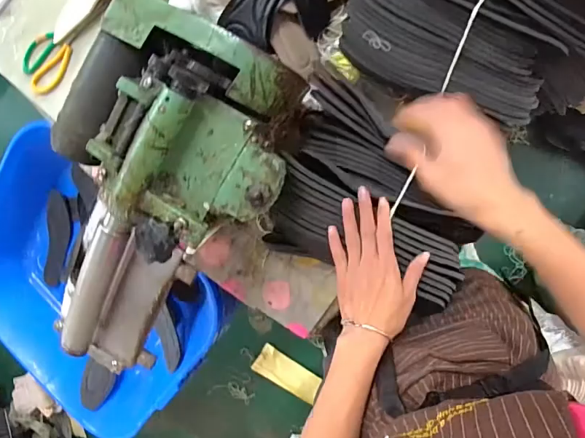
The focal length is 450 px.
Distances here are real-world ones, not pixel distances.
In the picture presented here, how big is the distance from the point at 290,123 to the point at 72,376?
2.545 feet

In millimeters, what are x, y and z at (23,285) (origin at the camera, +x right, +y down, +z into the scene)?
(-706, 131, 999)

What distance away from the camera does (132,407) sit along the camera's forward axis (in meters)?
0.865

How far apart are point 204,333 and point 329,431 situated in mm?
412

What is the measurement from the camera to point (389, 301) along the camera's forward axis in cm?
46.7

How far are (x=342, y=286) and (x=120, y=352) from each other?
0.910ft

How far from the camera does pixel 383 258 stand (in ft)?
1.598

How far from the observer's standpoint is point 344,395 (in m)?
0.413

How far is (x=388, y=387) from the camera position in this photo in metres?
0.409

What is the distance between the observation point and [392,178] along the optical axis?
517 millimetres

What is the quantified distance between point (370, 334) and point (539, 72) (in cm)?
36.8

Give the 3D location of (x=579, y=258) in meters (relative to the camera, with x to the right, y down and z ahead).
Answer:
(0.226, 0.024, 0.301)

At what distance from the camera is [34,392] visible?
1574mm

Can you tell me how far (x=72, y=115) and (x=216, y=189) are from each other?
0.703 ft

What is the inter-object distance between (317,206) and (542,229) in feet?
0.851

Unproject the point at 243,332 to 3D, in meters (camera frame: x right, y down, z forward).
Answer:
(-0.169, 0.375, 1.462)

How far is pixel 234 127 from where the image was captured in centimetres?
42.6

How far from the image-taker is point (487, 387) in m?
0.376
